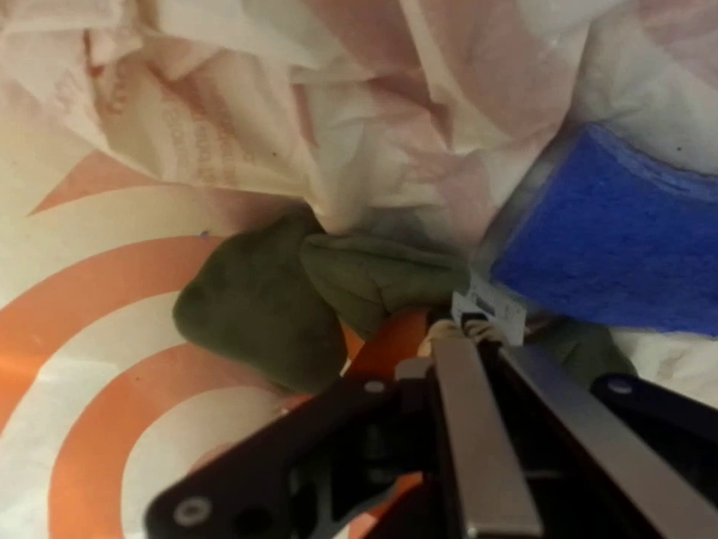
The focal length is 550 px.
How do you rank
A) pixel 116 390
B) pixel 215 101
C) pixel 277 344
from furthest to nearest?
1. pixel 116 390
2. pixel 277 344
3. pixel 215 101

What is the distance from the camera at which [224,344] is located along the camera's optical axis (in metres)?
0.185

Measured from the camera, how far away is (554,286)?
0.189 m

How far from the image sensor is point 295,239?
0.182 metres

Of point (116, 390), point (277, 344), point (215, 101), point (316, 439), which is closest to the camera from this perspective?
point (316, 439)

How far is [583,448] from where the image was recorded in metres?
0.093

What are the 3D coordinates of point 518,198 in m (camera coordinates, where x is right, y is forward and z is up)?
(0.050, 0.171, 0.022)

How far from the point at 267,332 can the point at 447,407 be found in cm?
9.5

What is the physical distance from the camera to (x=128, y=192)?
7.19 inches

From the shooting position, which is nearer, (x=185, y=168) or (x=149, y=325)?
(x=185, y=168)

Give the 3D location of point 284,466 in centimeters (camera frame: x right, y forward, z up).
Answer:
(-1.2, 9.1, -3.3)

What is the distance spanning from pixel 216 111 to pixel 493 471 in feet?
0.402

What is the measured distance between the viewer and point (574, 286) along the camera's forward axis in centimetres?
18.8

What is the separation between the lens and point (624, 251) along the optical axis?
177 mm

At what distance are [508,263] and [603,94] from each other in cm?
6.0

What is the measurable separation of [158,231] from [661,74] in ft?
0.523

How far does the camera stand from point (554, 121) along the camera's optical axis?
148 mm

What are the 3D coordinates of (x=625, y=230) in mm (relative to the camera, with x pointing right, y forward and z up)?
(83, 171, 12)

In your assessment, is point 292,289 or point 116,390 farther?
point 116,390

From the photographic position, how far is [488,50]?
0.455ft

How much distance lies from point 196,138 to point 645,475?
0.137m

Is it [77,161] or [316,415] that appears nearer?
[316,415]

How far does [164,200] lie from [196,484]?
12.0 cm
